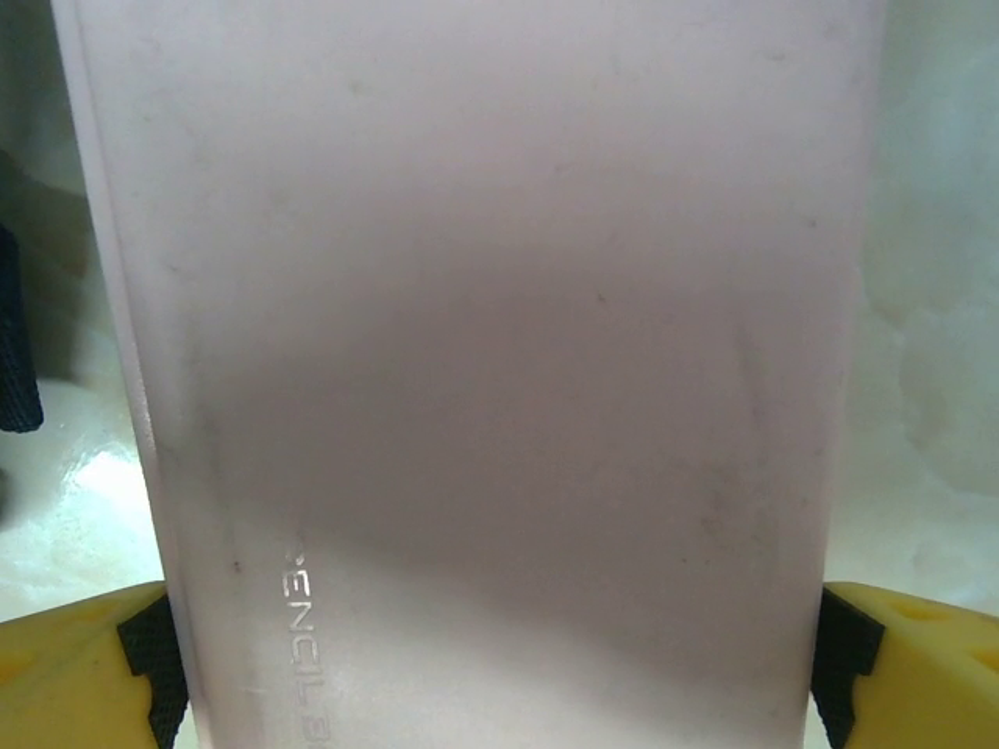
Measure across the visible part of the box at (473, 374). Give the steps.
True size ~ 8.3 cm
Opposite edges: (125, 374), (843, 374)
Size in the image = 843 - 125 = 718 px
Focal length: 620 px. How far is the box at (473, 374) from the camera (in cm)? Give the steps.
Distance = focal length * true size / size in the image = 620 * 8.3 / 718 = 7.2 cm
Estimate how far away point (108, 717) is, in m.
0.073
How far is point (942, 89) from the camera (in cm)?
9.1
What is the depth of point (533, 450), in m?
0.073
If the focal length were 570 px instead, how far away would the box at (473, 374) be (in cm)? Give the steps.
Distance = focal length * true size / size in the image = 570 * 8.3 / 718 = 6.6 cm
